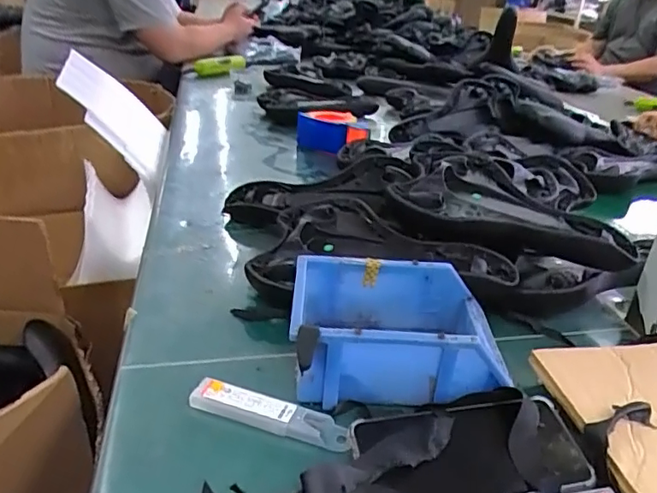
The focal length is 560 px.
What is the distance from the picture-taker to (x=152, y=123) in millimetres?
1104

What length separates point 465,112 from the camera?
1.090 meters

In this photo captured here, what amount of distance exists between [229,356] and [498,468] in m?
0.243

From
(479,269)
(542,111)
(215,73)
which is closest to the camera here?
(479,269)

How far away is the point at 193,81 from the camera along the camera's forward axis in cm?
152.6

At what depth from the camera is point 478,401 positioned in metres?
0.430

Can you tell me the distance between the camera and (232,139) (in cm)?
113.7

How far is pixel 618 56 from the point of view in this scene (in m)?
2.072

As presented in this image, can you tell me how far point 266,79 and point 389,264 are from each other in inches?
45.97

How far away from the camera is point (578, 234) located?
566mm

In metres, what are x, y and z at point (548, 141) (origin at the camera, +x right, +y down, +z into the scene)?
(0.423, -0.201, 1.042)

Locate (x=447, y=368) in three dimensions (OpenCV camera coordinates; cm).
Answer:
(9.3, 9.5, 43.0)

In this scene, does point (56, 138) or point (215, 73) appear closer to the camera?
point (56, 138)

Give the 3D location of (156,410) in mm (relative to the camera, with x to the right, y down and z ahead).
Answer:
(-133, 128, 447)

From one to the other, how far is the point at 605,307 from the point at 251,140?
71.9cm

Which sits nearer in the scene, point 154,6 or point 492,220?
point 492,220

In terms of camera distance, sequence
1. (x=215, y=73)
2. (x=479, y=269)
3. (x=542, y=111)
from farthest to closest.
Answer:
(x=215, y=73)
(x=542, y=111)
(x=479, y=269)

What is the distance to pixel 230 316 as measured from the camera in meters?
0.562

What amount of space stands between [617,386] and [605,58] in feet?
6.704

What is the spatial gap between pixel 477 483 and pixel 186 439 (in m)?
0.212

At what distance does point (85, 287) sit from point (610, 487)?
2.714 feet

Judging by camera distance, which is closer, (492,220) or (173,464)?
(173,464)

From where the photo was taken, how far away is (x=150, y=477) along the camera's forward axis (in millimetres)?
387
